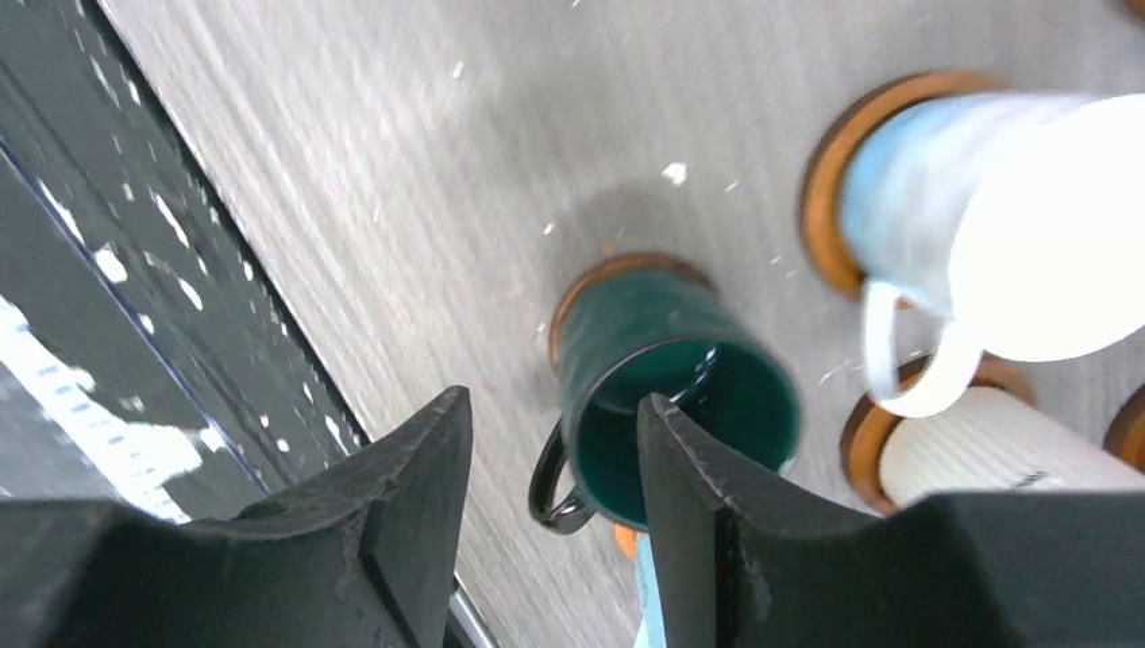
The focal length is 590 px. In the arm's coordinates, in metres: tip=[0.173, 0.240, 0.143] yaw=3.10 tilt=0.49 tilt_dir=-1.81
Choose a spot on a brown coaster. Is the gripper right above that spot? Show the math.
Brown coaster: at (903, 93)
Spot straight below the gripper: (527, 258)
Offset right in the picture ~ 0.164 m
Offset up in the picture ~ 0.074 m
Picture right, in the arm's axes = (cos(yaw), sin(yaw)) = (cos(3.10), sin(3.10)) = (-0.999, 0.042)
Picture up, in the arm's axes = (-sin(yaw), cos(yaw)) = (-0.042, -0.999)
Move = offset right * picture right + offset up * picture up = 0.164 * (-0.999, 0.042) + 0.074 * (-0.042, -0.999) = (-0.167, -0.067) m
New position = tip + move = (0.173, 0.240) + (-0.167, -0.067) = (0.006, 0.173) m
Length of the move = sqrt((-0.167)**2 + (-0.067)**2) = 0.180 m
Lined up (within 0.02 m)? 0.180 >= 0.02, so no
